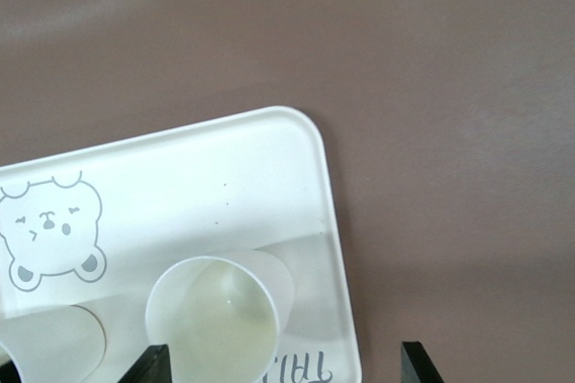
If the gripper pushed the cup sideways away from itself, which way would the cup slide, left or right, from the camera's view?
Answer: left
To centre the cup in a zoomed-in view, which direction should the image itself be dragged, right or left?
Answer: right
